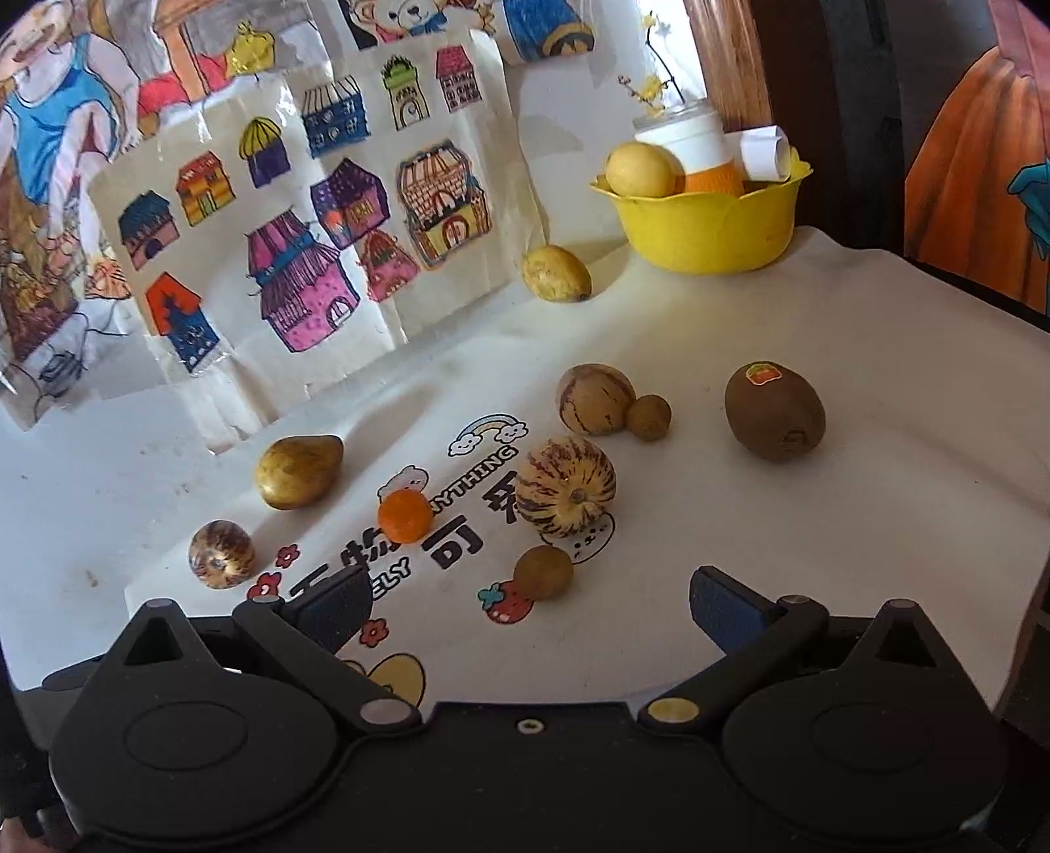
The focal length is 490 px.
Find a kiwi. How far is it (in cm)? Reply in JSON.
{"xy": [775, 411], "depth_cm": 23.8}
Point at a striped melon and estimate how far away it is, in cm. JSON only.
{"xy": [566, 487], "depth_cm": 24.2}
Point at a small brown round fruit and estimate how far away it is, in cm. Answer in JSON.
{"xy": [543, 573], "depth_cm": 23.4}
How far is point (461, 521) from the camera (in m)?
0.300
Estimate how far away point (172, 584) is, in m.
0.327
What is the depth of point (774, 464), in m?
0.260
